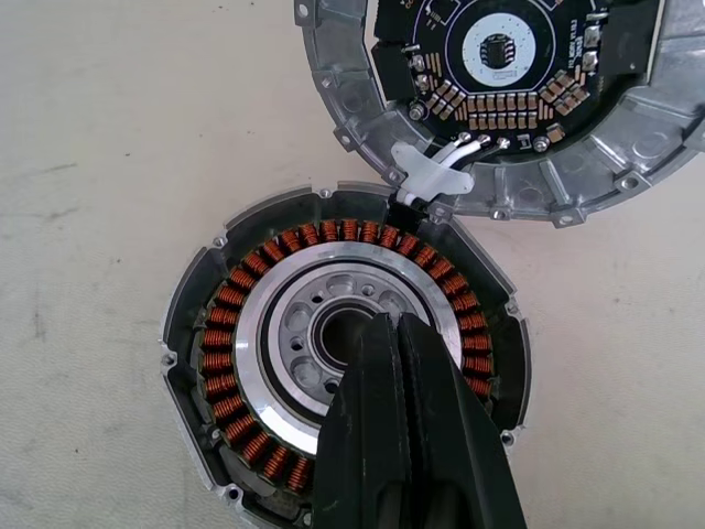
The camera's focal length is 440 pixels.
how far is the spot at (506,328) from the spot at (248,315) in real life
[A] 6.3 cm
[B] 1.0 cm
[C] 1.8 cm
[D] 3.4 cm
A
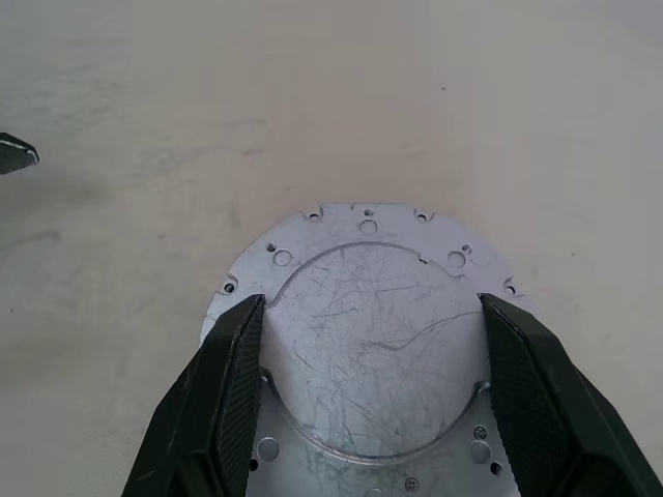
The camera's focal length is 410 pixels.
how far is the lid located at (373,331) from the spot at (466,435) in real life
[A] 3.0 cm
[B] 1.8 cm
A
